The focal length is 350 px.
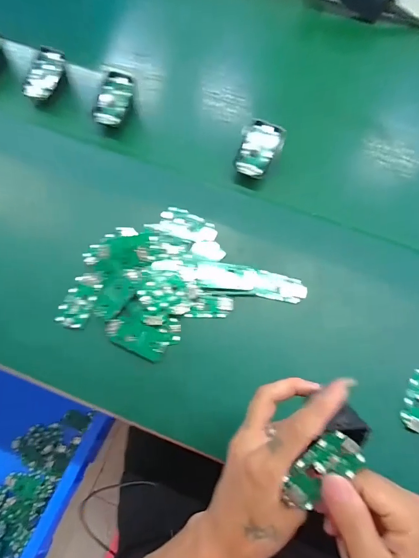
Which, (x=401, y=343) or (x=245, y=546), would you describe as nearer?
(x=245, y=546)

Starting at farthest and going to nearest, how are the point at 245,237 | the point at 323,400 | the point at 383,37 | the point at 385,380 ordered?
the point at 383,37, the point at 245,237, the point at 385,380, the point at 323,400

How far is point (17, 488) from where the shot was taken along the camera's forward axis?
26.16 inches

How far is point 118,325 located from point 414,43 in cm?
69.0

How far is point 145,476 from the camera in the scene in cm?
49.5

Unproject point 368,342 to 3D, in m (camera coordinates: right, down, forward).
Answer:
(0.176, 0.071, 0.396)

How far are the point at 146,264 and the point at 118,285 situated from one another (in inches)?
1.57

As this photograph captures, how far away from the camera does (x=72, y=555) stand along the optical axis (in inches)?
37.41

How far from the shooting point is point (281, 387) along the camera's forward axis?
0.28 metres

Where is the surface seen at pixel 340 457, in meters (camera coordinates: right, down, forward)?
(0.094, 0.128, 0.251)

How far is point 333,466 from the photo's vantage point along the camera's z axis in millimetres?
251

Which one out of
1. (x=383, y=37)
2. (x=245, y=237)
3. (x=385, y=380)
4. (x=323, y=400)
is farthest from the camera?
(x=383, y=37)

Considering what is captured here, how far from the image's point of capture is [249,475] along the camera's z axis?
24.5cm

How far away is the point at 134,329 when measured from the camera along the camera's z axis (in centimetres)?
38.9

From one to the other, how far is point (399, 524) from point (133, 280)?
0.31 metres

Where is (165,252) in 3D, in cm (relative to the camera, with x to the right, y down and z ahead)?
(-5.2, -3.0, 41.6)

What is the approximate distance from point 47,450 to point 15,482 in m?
0.08

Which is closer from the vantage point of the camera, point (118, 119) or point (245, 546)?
point (245, 546)

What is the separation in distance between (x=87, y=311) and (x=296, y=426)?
0.859 feet

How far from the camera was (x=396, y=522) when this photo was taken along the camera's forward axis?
226 mm

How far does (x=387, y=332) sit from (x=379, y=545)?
22.3 cm

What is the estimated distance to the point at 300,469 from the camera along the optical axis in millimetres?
253
